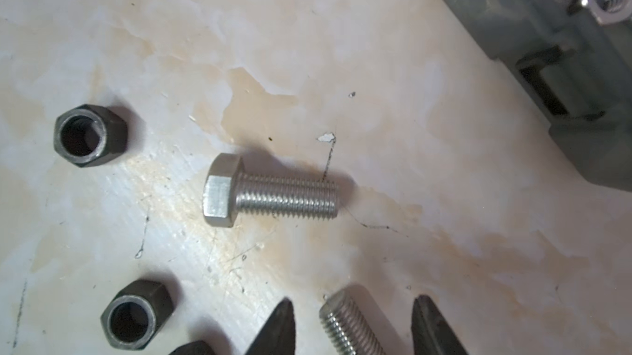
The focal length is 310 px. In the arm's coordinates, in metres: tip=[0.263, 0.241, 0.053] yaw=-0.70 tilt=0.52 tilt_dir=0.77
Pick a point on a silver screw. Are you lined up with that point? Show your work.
Silver screw: at (363, 353)
Going straight down, the gripper lands at: (345, 264)
Error right in the image: about 0.007 m
Error up in the image: about -0.028 m
Image right, in the arm's axes = (cos(yaw), sin(yaw)) = (cos(-0.70), sin(-0.70)) = (0.765, -0.644)
Image up, in the arm's axes = (-sin(yaw), cos(yaw)) = (0.644, 0.765)
Move = error right * image right + error up * image up = 0.007 * (0.765, -0.644) + (-0.028) * (0.644, 0.765) = (-0.013, -0.026) m
Target = tip + move = (0.263, 0.241) + (-0.013, -0.026) = (0.250, 0.215) m
Length of the move = sqrt((-0.013)^2 + (-0.026)^2) = 0.029 m
Lined up (within 0.02 m)? 0.029 >= 0.02, so no
